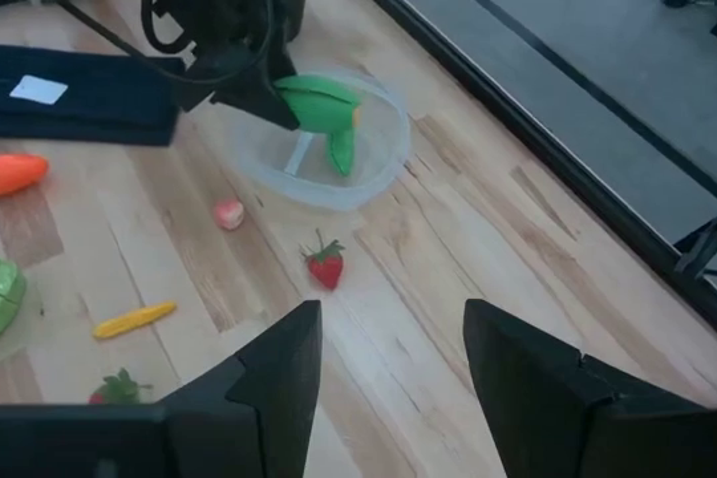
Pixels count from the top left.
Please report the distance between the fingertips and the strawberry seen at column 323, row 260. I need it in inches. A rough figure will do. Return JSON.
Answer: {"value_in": 11}
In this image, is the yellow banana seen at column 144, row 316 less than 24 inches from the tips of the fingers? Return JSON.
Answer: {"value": true}
